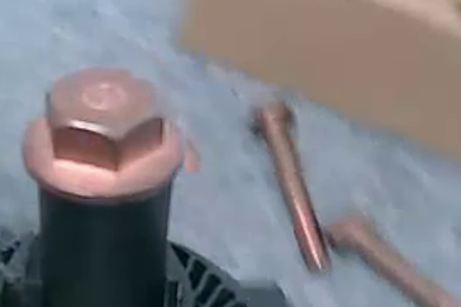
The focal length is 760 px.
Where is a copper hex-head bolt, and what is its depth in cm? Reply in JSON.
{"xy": [272, 118], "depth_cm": 31.7}
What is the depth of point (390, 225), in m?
0.308
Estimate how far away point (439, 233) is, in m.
0.310
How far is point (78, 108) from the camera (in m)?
0.100
